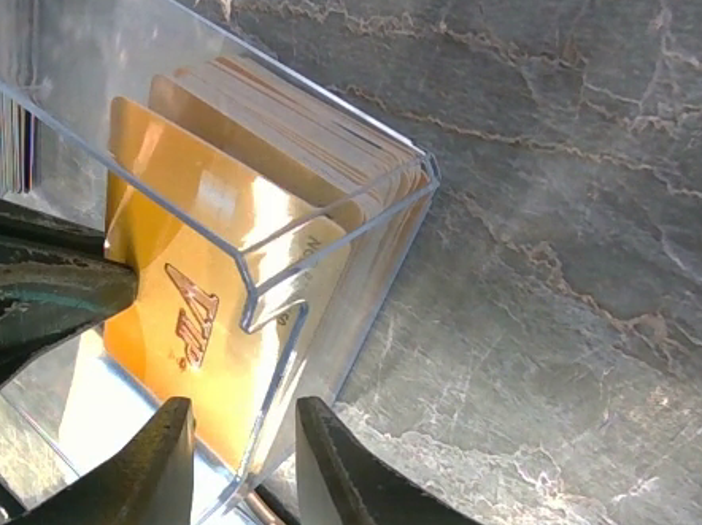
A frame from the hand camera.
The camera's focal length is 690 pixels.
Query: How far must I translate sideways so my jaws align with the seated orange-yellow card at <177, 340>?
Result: left 1.7 cm
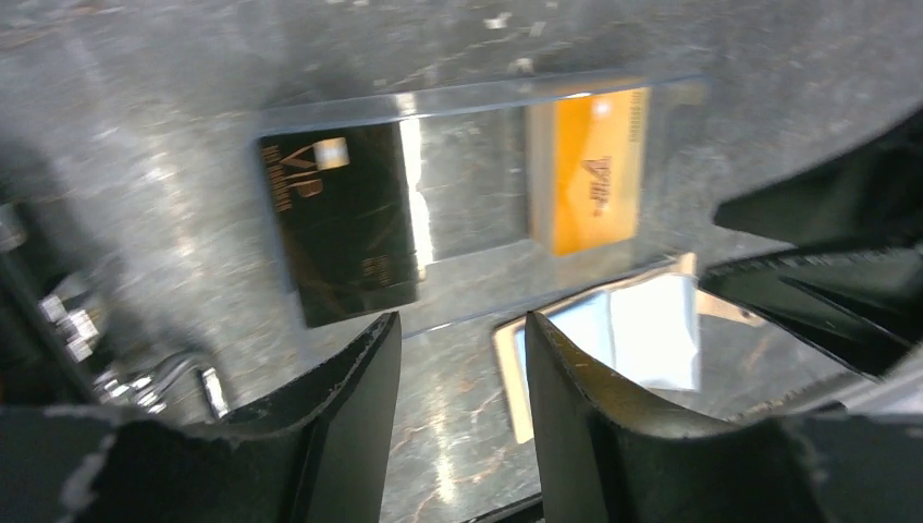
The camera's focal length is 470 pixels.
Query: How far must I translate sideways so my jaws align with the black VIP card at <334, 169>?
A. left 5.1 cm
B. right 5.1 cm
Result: A. left 5.1 cm
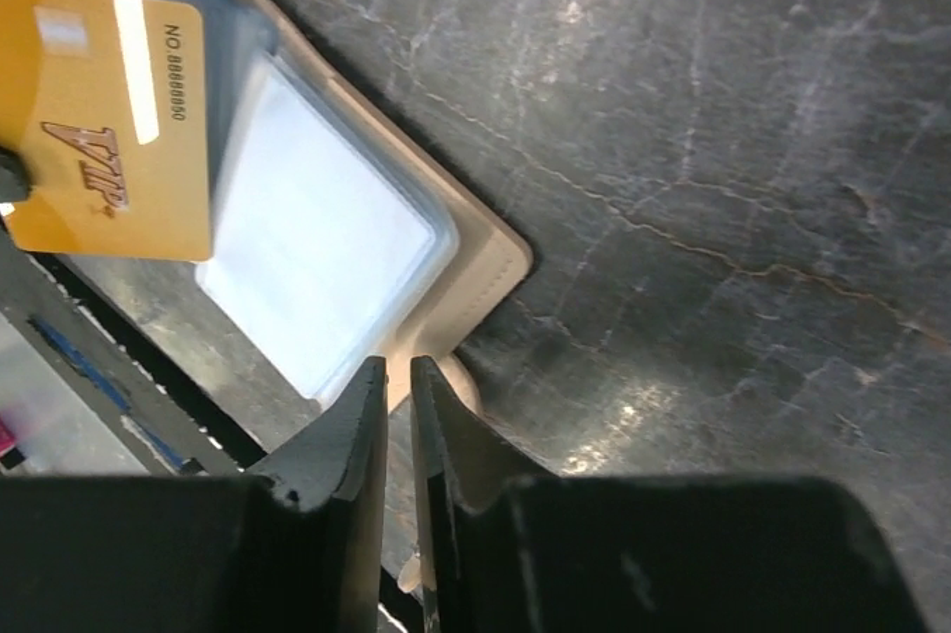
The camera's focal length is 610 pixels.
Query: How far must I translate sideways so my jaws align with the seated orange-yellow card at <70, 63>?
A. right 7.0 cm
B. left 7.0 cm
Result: B. left 7.0 cm
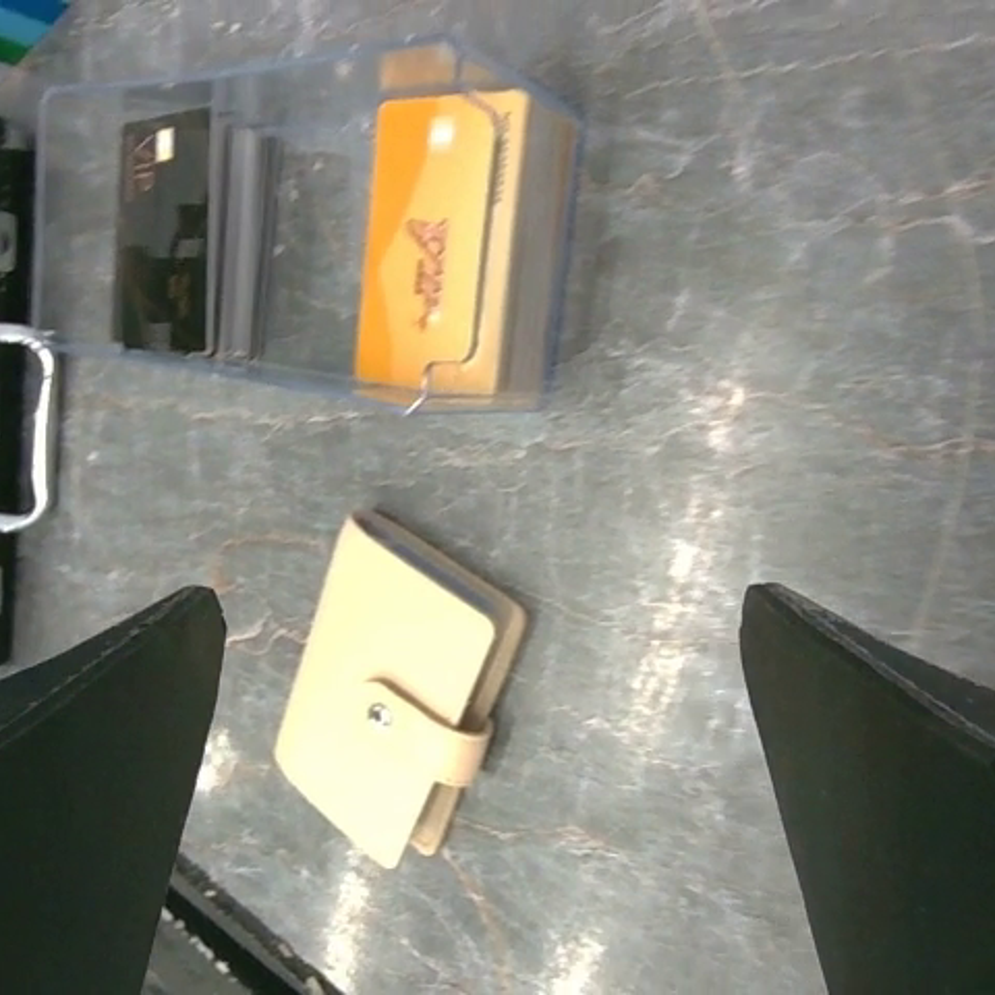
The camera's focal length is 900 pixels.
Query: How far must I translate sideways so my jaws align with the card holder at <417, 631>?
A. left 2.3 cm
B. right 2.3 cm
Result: A. left 2.3 cm
